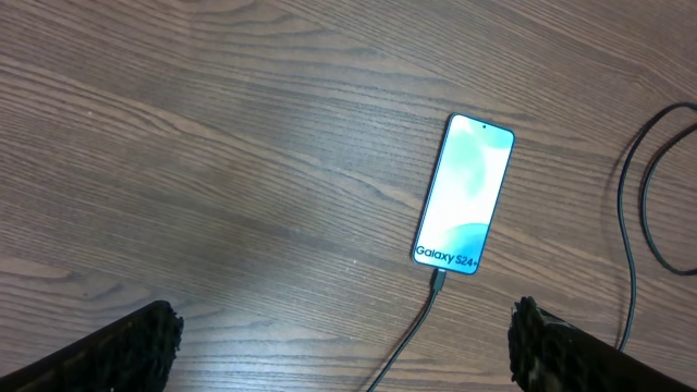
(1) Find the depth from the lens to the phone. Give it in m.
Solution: 0.361 metres
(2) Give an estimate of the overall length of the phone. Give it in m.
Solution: 0.157 metres
